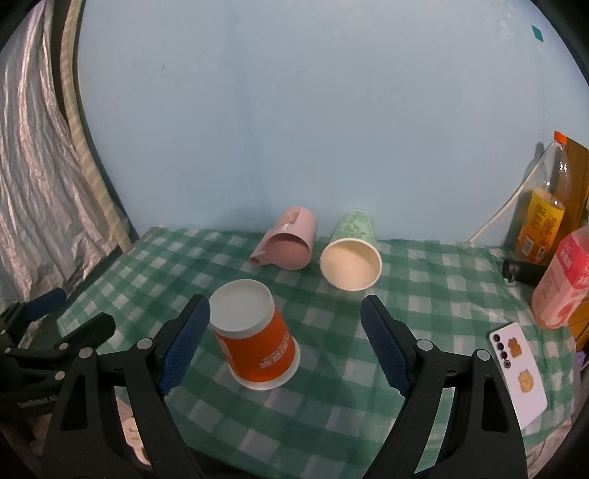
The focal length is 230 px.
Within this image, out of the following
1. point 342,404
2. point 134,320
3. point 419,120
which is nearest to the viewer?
point 342,404

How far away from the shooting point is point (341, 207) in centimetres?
39.9

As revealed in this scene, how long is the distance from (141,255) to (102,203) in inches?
9.72

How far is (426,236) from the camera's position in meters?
0.376

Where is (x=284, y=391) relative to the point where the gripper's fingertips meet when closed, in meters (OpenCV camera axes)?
(-0.003, 0.129, 0.080)

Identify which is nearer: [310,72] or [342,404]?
[342,404]

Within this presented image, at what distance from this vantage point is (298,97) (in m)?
0.307

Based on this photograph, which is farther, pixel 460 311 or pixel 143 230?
pixel 143 230

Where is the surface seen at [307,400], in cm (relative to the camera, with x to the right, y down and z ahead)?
(2.3, 17.0, 19.7)

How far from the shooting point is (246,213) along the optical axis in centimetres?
46.5

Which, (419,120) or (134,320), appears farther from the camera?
(134,320)

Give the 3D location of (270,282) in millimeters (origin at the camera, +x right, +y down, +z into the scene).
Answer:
(-25, 66, 353)

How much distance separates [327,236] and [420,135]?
0.842 feet

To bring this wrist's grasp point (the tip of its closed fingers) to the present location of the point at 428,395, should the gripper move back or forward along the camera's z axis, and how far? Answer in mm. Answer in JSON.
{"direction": "back", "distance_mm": 82}

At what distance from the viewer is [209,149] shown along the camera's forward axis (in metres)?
0.402

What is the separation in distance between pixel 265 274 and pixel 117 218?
0.510 meters

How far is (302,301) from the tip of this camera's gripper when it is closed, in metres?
0.193

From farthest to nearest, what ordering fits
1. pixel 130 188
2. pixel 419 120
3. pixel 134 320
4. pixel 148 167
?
pixel 130 188 → pixel 148 167 → pixel 134 320 → pixel 419 120

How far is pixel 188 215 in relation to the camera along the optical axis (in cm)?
51.8

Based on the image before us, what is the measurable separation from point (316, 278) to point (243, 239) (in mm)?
183

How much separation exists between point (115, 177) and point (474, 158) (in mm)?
872

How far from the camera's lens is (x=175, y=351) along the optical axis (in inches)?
2.77

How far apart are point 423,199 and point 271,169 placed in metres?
0.276

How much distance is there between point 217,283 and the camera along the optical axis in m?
0.362

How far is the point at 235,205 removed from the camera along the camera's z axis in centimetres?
46.1

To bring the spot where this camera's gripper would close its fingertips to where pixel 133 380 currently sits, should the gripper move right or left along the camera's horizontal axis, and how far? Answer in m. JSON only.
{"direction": "left", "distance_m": 0.050}

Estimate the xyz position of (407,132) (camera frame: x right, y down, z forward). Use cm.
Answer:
(18.7, -16.5, 28.8)
